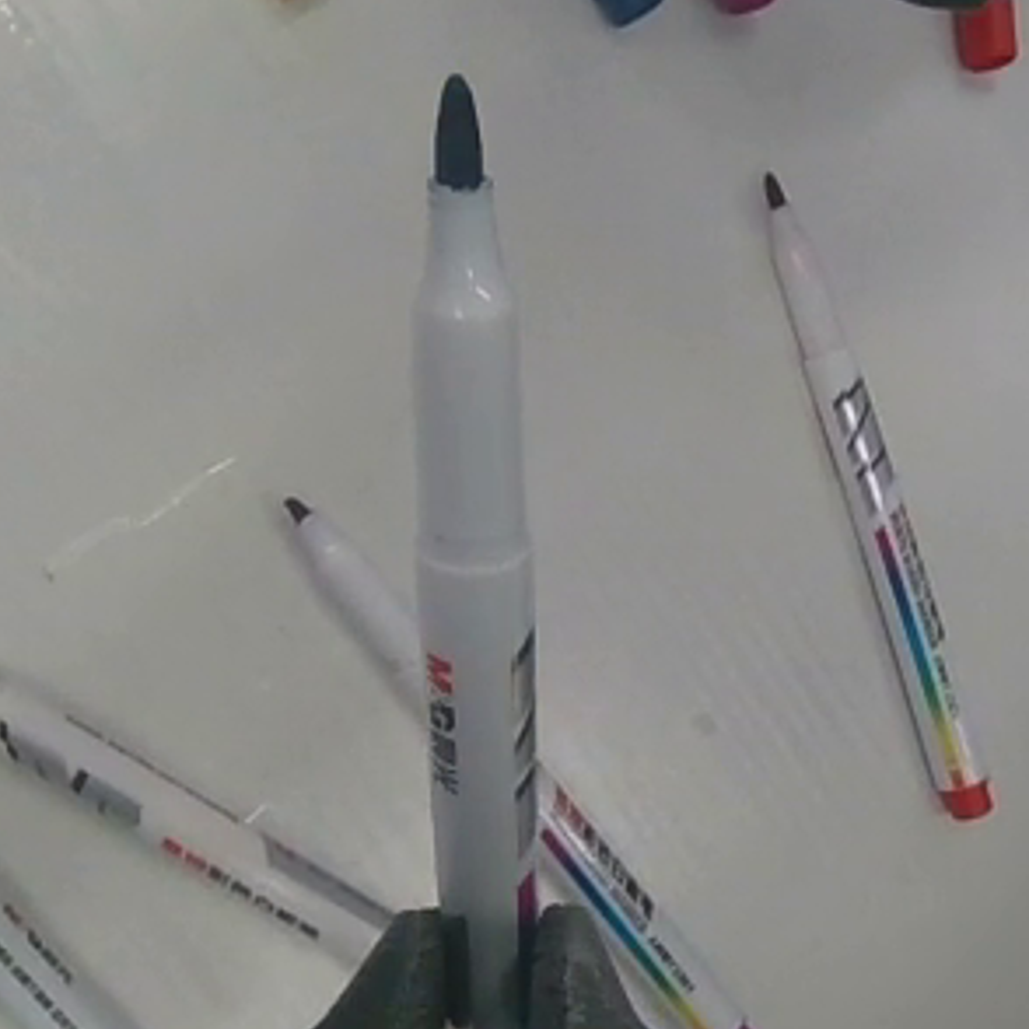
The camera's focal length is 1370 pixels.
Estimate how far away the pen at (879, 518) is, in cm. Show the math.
True span ≈ 13.5 cm
Edge pixels: (772, 175), (972, 816)
Apparent span = √((972 − 772)² + (816 − 175)²) = 671 px
Distance from the camera = focal length × true span / apparent span = 1370 × 13.5 / 671 = 27.6 cm
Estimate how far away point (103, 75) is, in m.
0.210
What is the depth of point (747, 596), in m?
0.265
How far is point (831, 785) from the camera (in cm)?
27.4
